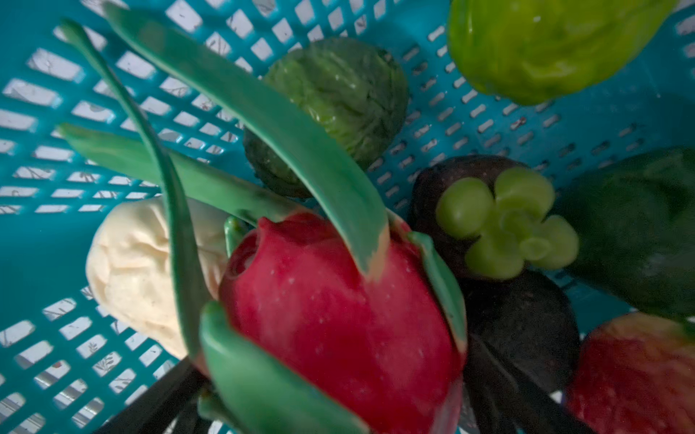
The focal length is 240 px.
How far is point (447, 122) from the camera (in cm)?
13.9
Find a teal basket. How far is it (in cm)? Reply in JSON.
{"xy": [78, 365], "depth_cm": 11.1}
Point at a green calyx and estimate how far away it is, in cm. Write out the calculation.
Pixel: (519, 237)
Opposite edges: (496, 179), (517, 274)
Size in the image = √((517 - 496)² + (274 - 179)²) = 97 px
Physical size ≈ 3.4 cm
Depth = focal length · physical size / size in the image = 240 · 3.4 / 97 = 8.4 cm
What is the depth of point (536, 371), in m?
0.107
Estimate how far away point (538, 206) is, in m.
0.087
